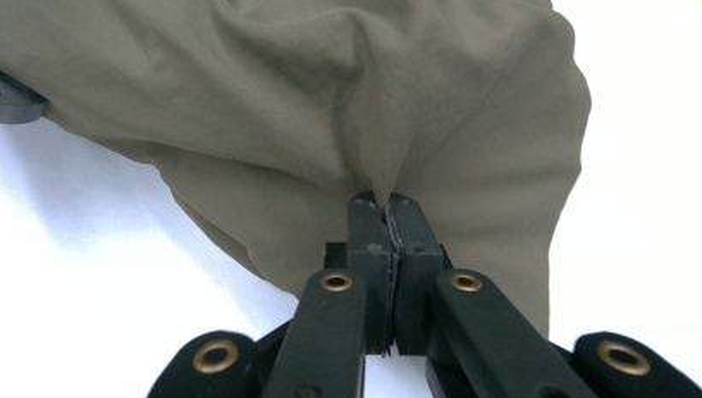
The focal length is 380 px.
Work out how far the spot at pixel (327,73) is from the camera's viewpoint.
8.9 centimeters
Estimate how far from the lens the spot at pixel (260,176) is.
11.2 centimeters
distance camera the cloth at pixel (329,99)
9.3 centimeters
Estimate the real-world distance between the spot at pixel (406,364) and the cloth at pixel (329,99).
10.6 centimeters
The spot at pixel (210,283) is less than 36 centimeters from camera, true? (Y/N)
Y
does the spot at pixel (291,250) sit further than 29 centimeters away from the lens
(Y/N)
N
